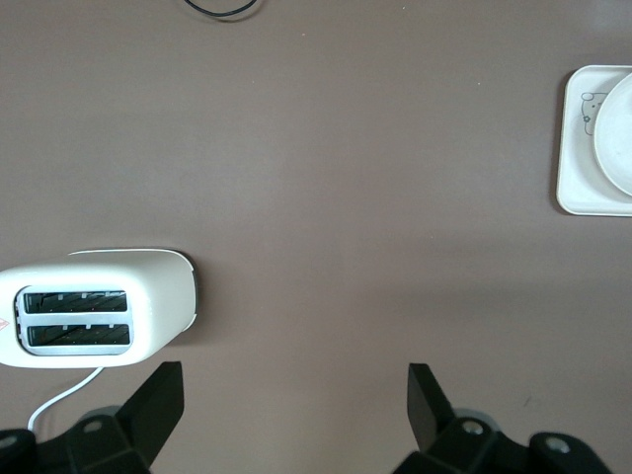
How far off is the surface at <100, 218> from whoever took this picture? 0.602m
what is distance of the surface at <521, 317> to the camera 0.602m
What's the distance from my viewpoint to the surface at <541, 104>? 0.574m
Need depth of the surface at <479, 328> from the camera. 0.605m
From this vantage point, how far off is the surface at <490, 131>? 0.579m
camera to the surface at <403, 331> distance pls 0.608m
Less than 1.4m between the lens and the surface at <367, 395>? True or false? true
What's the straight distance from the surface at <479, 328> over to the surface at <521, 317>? 0.069m
